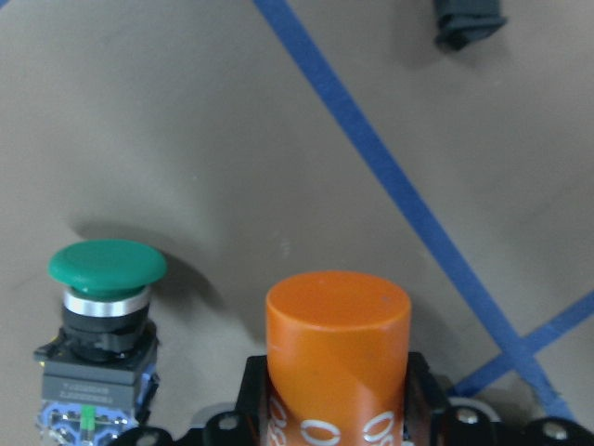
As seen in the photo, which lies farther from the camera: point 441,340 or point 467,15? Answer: point 441,340
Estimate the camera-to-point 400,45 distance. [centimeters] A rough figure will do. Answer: 16 cm
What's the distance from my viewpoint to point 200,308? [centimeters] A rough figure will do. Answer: 18 cm
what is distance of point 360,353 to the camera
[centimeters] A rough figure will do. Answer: 12 cm
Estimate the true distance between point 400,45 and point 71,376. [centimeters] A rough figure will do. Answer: 17 cm
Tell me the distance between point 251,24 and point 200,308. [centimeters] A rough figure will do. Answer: 11 cm
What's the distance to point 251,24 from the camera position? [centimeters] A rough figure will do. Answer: 16 cm
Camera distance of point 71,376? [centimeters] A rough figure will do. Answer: 15 cm
